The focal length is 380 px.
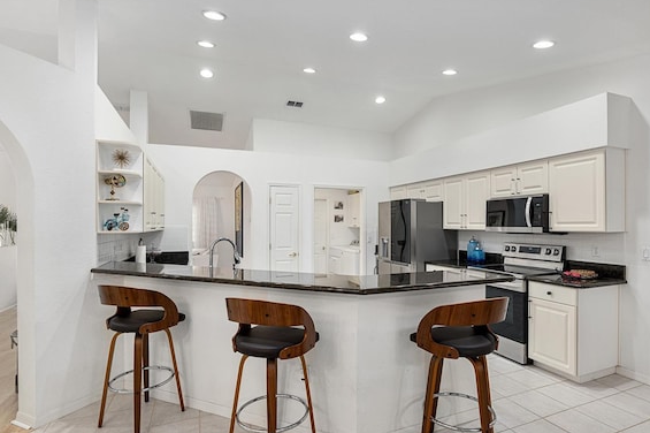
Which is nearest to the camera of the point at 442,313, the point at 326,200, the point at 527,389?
the point at 442,313

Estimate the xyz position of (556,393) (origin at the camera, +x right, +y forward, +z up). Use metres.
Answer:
(1.89, 2.99, -1.44)

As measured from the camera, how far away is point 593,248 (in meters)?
3.59

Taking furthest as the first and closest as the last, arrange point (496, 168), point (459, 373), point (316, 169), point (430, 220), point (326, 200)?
point (326, 200), point (316, 169), point (430, 220), point (496, 168), point (459, 373)

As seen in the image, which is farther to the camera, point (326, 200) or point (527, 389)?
point (326, 200)

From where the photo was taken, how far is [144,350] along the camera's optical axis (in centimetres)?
286

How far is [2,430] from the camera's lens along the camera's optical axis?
2.54 m

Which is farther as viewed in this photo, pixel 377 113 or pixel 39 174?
pixel 377 113

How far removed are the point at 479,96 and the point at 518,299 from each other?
9.25 feet

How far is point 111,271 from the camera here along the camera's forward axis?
288 cm

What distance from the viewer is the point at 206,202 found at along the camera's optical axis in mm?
9973

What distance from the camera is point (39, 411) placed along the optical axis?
2589mm

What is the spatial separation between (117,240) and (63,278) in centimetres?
113

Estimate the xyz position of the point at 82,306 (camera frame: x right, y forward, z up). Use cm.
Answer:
(-181, 292, -68)

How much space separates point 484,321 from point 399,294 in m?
0.52

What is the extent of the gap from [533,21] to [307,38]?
6.31ft

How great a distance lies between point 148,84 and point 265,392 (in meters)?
4.49

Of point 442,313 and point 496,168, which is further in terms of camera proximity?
point 496,168

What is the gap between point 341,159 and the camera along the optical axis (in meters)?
6.24

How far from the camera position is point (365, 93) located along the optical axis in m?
5.70

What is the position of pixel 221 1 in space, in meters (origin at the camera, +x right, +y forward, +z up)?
(-0.79, 3.02, 1.65)

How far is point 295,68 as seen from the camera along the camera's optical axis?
4.52 metres

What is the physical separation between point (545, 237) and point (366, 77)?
2.78 metres
